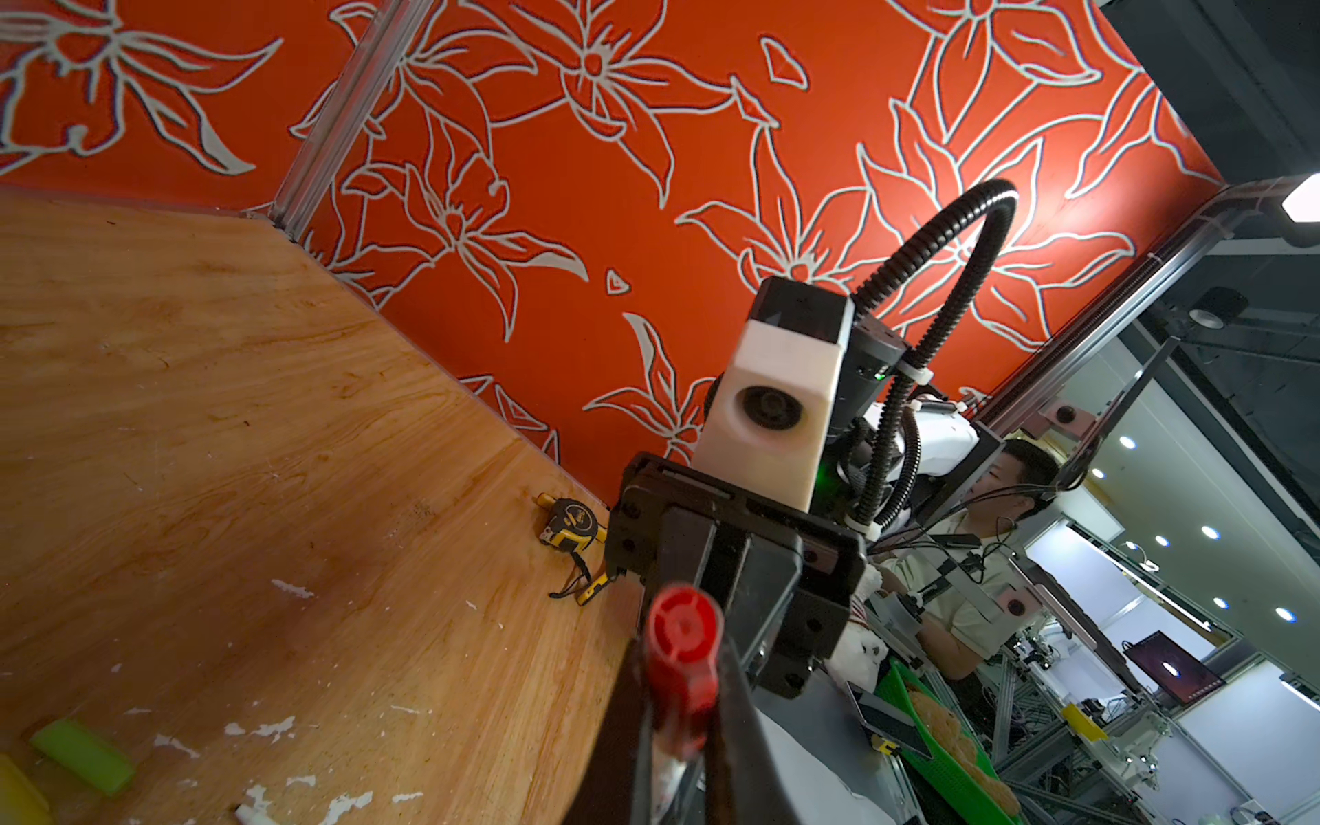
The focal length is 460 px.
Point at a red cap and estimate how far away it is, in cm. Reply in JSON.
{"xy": [685, 623], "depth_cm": 7.4}
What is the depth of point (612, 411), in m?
0.782
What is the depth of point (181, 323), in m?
0.433
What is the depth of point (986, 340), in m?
0.721
